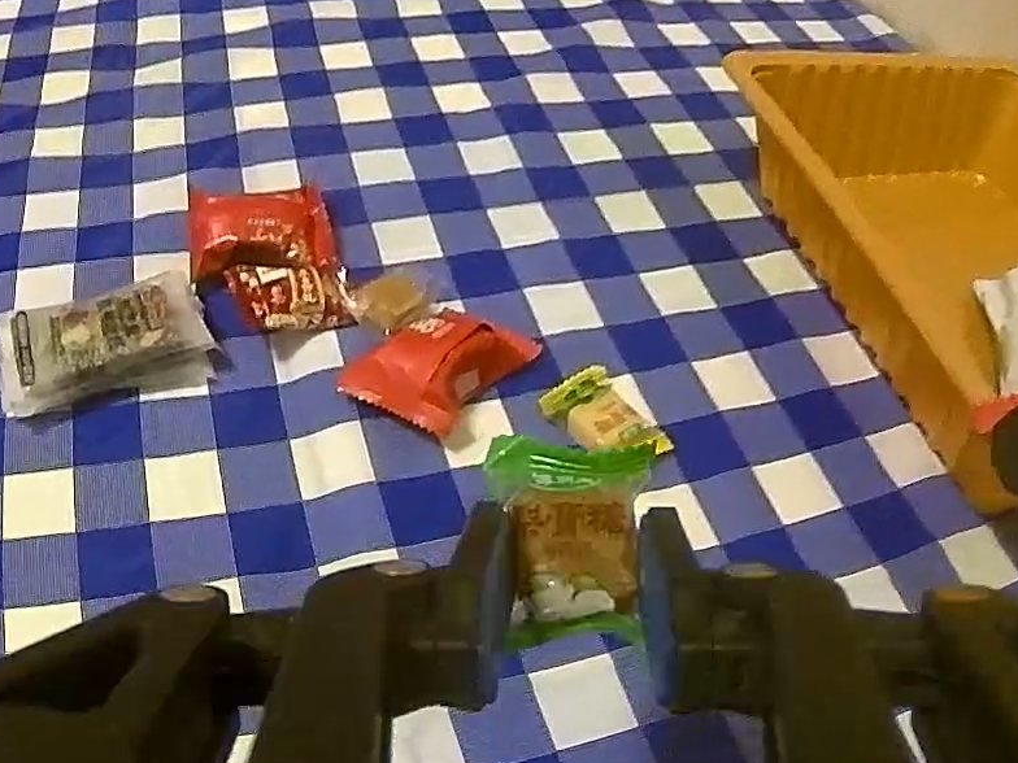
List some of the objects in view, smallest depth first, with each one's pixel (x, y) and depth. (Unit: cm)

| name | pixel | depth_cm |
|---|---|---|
| red candy packet | [423, 374] | 34.5 |
| clear plastic snack packet | [386, 302] | 38.5 |
| red candy packet | [285, 227] | 39.6 |

